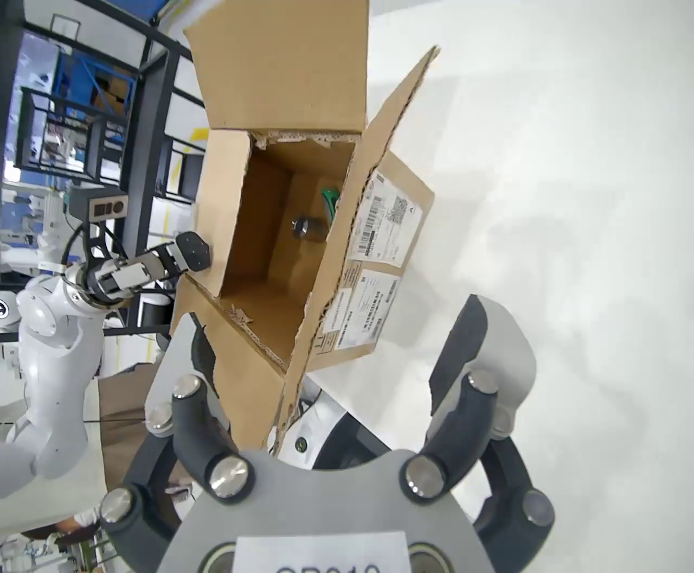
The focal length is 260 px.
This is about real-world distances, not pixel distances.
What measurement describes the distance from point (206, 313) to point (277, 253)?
196mm

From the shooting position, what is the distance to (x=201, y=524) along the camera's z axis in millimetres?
50

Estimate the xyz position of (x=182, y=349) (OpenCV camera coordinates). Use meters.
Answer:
(-0.056, 0.024, 0.094)

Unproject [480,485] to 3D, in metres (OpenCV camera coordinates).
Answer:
(0.162, 0.230, 0.286)

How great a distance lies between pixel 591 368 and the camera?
22.8cm

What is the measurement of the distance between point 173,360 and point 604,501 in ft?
1.227

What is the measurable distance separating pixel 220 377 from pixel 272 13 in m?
0.383

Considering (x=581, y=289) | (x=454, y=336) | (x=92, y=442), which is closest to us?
(x=454, y=336)

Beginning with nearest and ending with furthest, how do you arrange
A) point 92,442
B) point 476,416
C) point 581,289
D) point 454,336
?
point 476,416 → point 454,336 → point 581,289 → point 92,442

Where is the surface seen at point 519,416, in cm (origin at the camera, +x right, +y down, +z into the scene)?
(19.2, 14.1, 26.7)

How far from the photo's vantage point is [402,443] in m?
0.353

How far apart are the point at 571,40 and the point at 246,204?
0.479 meters

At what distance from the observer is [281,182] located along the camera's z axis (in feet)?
1.598

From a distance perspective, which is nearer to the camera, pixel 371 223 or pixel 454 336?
pixel 454 336

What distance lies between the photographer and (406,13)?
0.362m

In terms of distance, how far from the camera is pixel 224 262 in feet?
1.213

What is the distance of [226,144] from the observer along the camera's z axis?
1.166 ft

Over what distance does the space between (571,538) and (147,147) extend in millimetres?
1093

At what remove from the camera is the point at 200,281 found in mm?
408

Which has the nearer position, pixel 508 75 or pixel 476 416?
pixel 476 416

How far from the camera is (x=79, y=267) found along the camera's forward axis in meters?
0.331

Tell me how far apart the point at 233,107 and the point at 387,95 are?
0.225 metres

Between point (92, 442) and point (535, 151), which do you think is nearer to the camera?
point (535, 151)
